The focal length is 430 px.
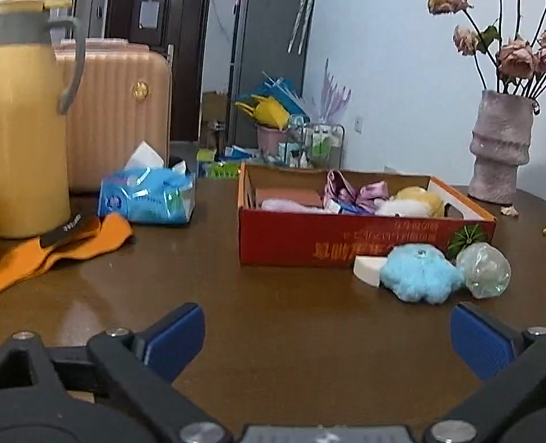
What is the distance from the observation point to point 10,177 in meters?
0.472

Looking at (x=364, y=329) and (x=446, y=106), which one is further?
(x=446, y=106)

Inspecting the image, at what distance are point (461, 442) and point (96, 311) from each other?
382mm

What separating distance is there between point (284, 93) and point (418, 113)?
1355 mm

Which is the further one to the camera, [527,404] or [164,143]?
[164,143]

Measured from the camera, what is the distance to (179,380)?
306mm

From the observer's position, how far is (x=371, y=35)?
1.965 meters

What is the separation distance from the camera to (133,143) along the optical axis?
656mm

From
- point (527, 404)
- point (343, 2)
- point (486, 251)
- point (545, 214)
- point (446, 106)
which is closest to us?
point (527, 404)

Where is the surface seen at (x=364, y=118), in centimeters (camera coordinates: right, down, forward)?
(45.1, -51.4, 207.1)

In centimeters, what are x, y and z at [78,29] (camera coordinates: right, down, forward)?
(-25.3, -23.5, 46.4)

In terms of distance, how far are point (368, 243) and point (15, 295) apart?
39.7cm

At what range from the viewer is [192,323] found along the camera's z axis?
5.14 inches

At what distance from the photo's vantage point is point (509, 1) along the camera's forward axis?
0.972 metres

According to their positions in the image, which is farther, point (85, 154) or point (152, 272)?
point (85, 154)

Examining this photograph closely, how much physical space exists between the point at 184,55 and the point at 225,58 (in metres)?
0.473

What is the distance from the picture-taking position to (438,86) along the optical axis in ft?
4.614

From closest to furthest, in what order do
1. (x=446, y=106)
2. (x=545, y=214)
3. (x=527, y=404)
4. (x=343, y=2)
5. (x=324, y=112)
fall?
(x=527, y=404) < (x=545, y=214) < (x=446, y=106) < (x=343, y=2) < (x=324, y=112)

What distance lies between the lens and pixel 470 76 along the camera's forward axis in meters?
1.215

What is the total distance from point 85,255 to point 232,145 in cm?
282.6

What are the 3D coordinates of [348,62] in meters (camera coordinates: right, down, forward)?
(0.407, -0.887, 2.264)

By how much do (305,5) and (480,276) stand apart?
9.929 ft

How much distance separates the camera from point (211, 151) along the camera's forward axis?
357.2cm
